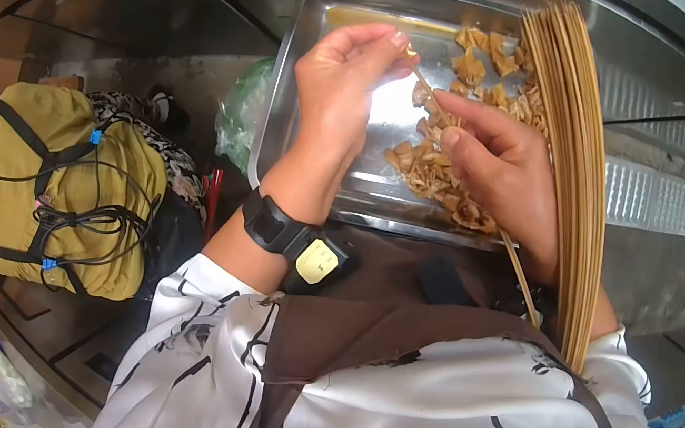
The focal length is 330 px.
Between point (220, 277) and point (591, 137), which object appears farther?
point (220, 277)

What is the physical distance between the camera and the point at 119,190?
0.48 m

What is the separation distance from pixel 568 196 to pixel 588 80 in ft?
0.27

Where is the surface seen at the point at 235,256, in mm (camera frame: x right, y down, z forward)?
(-91, 37, 265)

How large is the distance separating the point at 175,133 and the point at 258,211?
90.2cm

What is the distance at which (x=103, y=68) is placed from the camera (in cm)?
103.0

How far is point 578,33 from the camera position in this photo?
0.15 m

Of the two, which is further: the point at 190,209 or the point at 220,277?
the point at 190,209

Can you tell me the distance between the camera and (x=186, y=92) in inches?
39.44

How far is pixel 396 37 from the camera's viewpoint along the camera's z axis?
224 millimetres

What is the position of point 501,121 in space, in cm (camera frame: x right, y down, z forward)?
(11.1, -6.2, 19.9)

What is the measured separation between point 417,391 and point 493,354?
0.187 feet

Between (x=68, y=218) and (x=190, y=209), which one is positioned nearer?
(x=68, y=218)

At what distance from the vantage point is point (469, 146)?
212mm

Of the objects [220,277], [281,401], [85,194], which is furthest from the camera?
[85,194]

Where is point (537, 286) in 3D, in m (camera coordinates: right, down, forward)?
(0.163, 0.065, 0.235)

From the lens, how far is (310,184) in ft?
0.79

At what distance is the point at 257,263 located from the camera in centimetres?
26.4

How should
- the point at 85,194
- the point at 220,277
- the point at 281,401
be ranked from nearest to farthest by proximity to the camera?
the point at 281,401 < the point at 220,277 < the point at 85,194

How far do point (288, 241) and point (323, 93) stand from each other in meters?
0.12

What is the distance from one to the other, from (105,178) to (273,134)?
1.218ft

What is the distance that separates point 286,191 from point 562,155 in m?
0.20

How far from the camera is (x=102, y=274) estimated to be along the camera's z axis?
1.632ft
